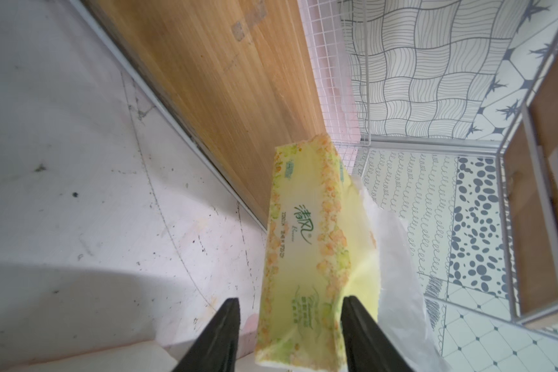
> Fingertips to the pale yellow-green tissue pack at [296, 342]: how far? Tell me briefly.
My estimate: 1.4 cm.
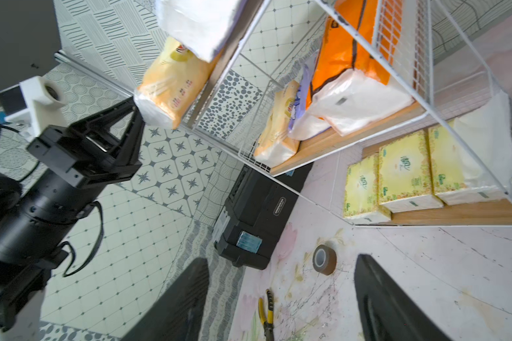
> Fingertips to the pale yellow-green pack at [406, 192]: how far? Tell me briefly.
My estimate: 35.4 cm.
